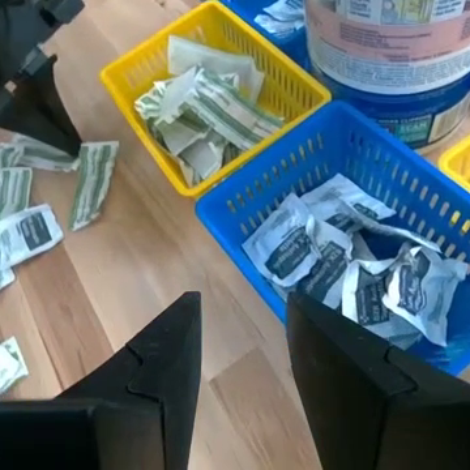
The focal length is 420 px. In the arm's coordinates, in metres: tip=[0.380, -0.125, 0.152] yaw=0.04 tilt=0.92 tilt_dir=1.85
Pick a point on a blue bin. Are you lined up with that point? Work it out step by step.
Blue bin: at (462, 208)
Spot straight below the gripper: (311, 400)
Offset right in the image: about 0.090 m
Offset up in the image: about 0.080 m
Image right, in the arm's axes = (cos(yaw), sin(yaw)) = (cos(0.04), sin(0.04)) = (0.999, 0.040)
Image up, in the arm's axes = (-sin(yaw), cos(yaw)) = (-0.040, 0.999)
Move = offset right * image right + offset up * image up = 0.090 * (0.999, 0.040) + 0.080 * (-0.040, 0.999) = (0.087, 0.084) m
Target = tip + move = (0.380, -0.125) + (0.087, 0.084) = (0.467, -0.041) m
Length of the move = sqrt(0.087^2 + 0.084^2) = 0.121 m
Lined up (within 0.02 m)? 0.121 >= 0.02, so no
